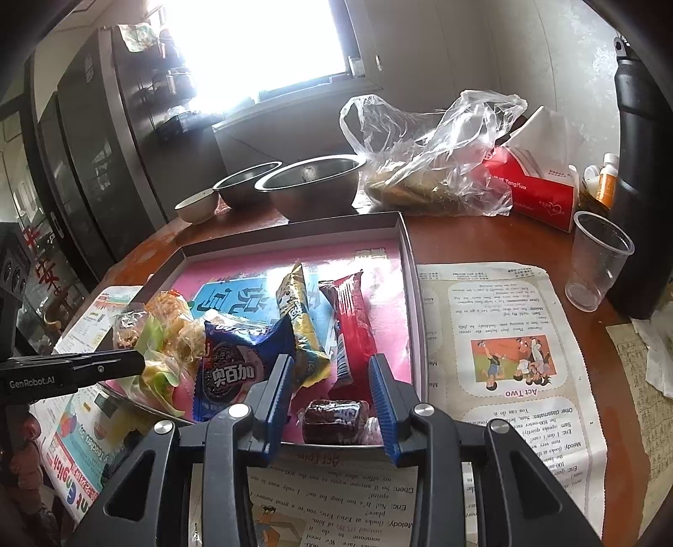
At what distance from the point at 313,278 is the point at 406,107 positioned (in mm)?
1179

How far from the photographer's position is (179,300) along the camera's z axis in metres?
0.23

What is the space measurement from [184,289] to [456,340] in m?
0.30

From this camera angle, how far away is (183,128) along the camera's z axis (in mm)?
727

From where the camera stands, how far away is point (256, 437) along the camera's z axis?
0.07 metres

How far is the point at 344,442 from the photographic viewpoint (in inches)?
4.10

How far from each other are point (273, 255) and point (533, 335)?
0.892 ft

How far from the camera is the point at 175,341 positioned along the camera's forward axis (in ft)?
0.56

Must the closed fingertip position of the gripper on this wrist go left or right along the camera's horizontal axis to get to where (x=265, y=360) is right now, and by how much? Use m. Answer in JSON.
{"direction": "left", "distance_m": 0.037}

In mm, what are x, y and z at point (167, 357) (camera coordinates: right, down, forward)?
(-125, 47, 160)

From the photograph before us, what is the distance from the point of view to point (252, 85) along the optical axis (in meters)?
1.01

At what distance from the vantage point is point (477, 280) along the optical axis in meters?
0.21

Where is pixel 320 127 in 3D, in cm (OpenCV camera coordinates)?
(-6.6, -82.6, 108.7)

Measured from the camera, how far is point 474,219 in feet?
0.96

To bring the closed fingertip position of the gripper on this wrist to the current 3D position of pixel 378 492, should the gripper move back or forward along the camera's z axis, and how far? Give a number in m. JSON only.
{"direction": "back", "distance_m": 0.024}

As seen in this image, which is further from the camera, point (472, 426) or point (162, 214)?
point (162, 214)

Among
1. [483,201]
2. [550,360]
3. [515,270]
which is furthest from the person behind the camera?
[483,201]

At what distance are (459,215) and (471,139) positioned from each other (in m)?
0.13

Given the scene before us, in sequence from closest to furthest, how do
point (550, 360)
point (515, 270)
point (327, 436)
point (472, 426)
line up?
point (472, 426) < point (327, 436) < point (550, 360) < point (515, 270)

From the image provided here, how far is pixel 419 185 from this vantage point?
11.74 inches

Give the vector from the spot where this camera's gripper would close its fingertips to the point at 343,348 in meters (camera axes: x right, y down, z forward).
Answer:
(0.004, -0.006, 0.014)

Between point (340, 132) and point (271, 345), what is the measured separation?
126.7 cm

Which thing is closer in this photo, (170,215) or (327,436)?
(327,436)

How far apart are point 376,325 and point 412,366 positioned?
0.04 m

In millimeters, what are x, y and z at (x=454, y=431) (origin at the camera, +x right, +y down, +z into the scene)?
(37, 42, 65)

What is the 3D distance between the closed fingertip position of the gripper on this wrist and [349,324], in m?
0.03

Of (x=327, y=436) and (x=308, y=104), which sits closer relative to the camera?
(x=327, y=436)
